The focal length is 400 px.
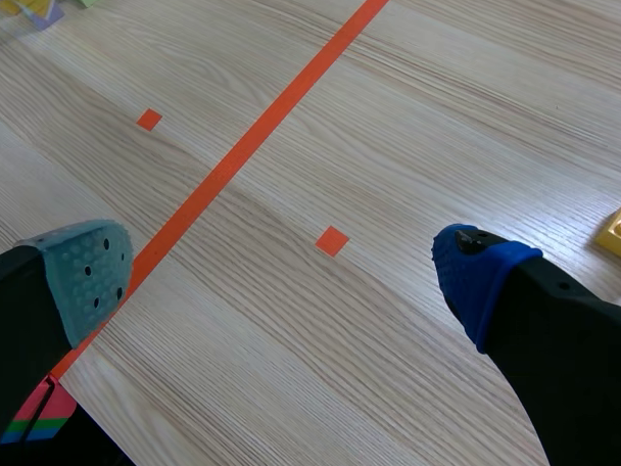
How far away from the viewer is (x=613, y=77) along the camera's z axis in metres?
0.332

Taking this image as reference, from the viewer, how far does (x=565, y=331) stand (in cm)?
6.9

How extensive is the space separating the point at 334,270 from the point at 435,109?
0.553 ft

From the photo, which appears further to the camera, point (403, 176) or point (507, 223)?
point (403, 176)

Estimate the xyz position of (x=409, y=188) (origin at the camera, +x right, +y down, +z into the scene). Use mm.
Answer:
(80, -36, 322)

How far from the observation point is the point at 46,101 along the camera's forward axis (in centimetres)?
41.4

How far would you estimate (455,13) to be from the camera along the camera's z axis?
38.1cm

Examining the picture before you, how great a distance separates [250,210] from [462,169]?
17.7 cm

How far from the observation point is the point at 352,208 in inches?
12.70

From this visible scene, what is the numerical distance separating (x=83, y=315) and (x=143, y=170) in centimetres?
29.4

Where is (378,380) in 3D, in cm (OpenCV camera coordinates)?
(4.7, 10.2, 27.5)

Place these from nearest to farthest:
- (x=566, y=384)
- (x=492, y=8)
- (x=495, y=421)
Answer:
(x=566, y=384), (x=495, y=421), (x=492, y=8)

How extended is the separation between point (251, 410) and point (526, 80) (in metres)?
0.353

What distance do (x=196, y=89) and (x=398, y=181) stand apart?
21.9cm

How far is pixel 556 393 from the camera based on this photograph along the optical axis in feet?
0.236

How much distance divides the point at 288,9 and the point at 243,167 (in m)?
0.190

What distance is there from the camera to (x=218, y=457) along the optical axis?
0.890 ft

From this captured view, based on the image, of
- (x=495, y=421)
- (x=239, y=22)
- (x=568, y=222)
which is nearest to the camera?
(x=495, y=421)

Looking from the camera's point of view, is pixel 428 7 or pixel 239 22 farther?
pixel 239 22

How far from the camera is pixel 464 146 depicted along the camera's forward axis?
32.9cm

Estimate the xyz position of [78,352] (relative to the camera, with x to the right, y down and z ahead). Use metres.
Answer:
(-0.179, 0.092, 0.311)

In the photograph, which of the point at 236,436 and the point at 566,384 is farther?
the point at 236,436

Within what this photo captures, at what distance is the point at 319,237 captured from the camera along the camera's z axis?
0.318m
